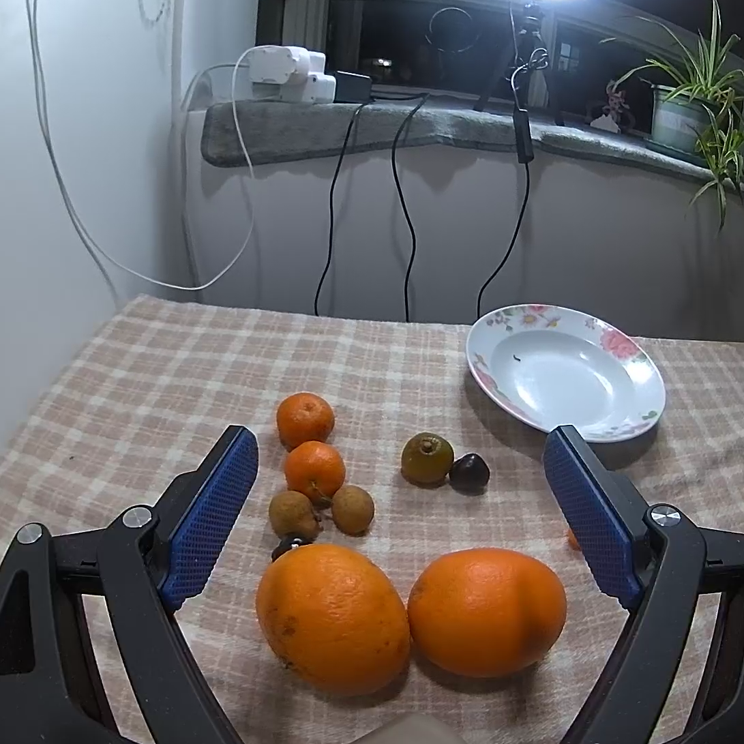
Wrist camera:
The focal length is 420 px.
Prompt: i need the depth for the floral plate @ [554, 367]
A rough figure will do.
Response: 14 in

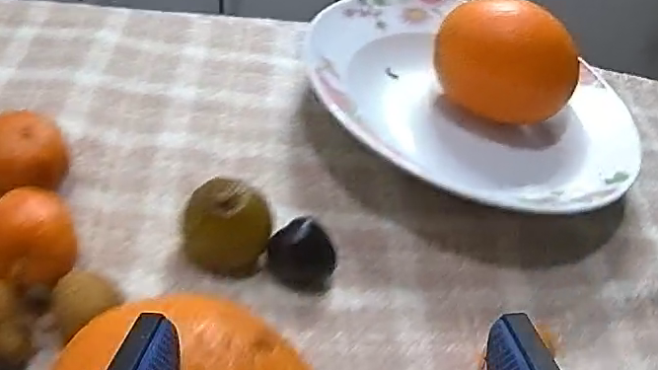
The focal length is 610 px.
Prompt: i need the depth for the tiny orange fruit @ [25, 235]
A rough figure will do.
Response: 7 in

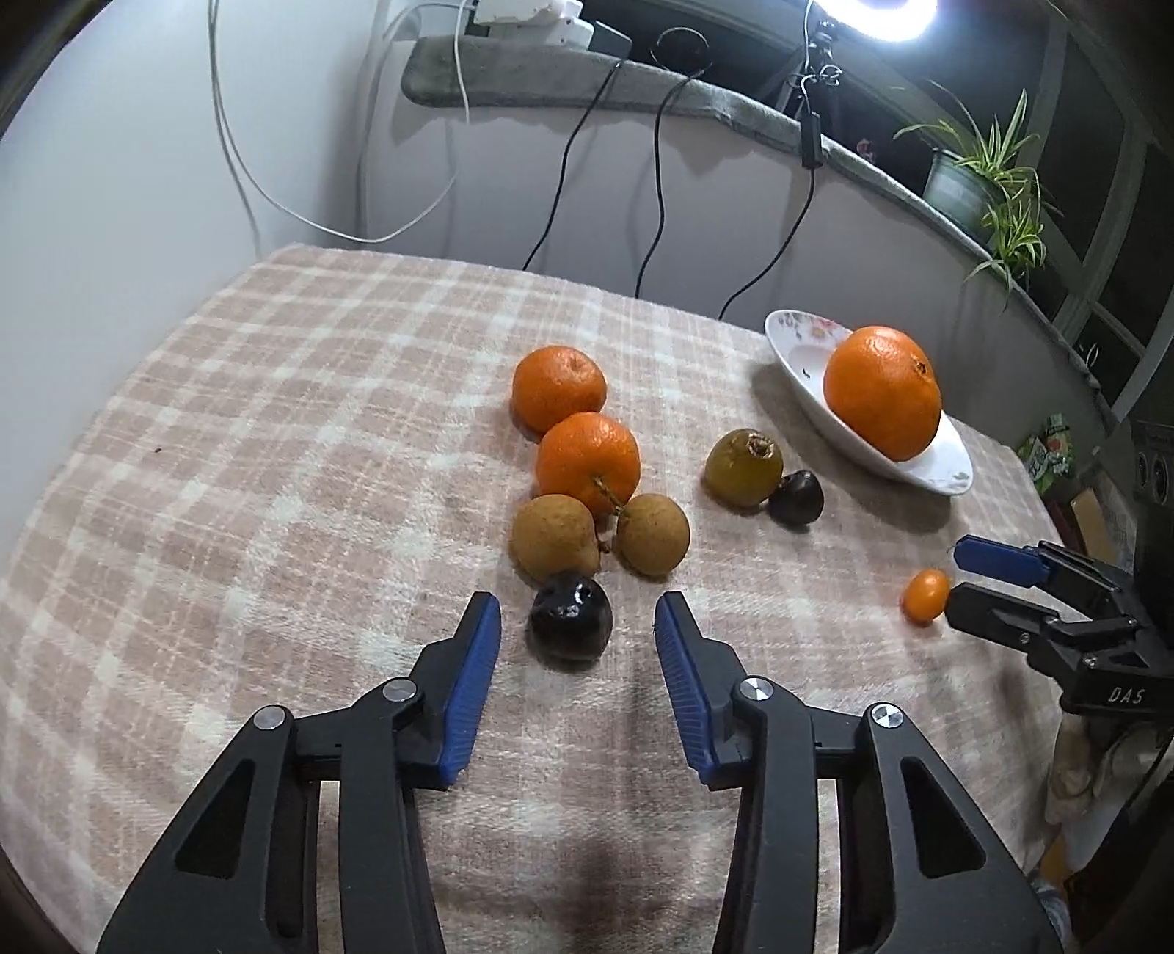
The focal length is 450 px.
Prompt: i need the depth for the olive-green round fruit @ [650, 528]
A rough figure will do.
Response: 6 in

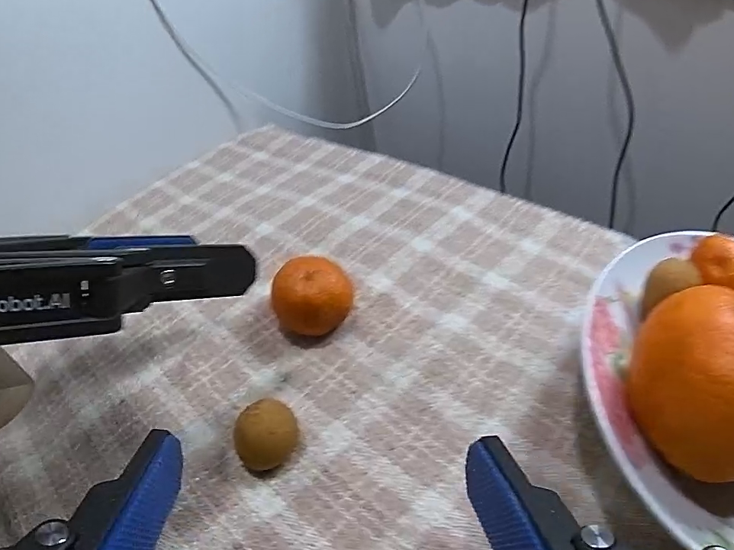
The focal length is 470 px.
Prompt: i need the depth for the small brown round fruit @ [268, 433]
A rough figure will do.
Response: 7 in

